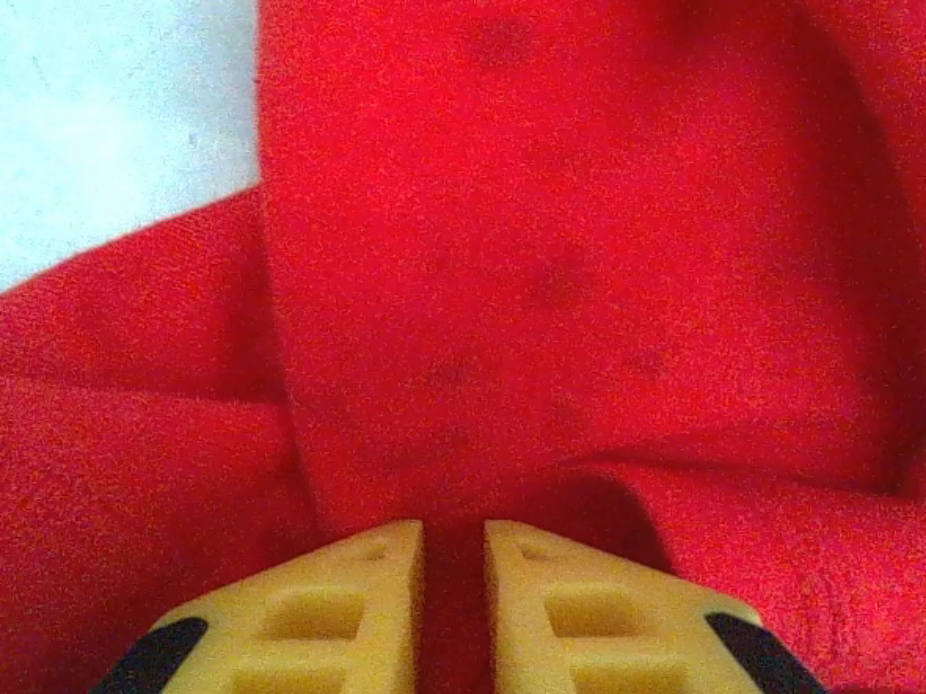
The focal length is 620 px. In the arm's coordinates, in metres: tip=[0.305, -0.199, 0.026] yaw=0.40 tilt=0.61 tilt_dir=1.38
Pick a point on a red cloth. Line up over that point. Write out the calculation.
Red cloth: at (589, 261)
Where the gripper would land: (442, 542)
Gap right in the picture ≈ 0.025 m
Gap up in the picture ≈ 0.045 m
Picture right, in the arm's axes = (cos(yaw), sin(yaw)) = (cos(0.40), sin(0.40)) = (0.921, 0.389)
Picture up, in the arm's axes = (-sin(yaw), cos(yaw)) = (-0.389, 0.921)
Move = gap right * picture right + gap up * picture up = 0.025 * (0.921, 0.389) + 0.045 * (-0.389, 0.921) = (0.006, 0.051) m
Goal = tip + move = (0.305, -0.199) + (0.006, 0.051) = (0.311, -0.148) m
Distance to move = sqrt(0.006^2 + 0.051^2) = 0.051 m
Lined up to begin with (within 0.02 m)? 0.051 >= 0.02, so no
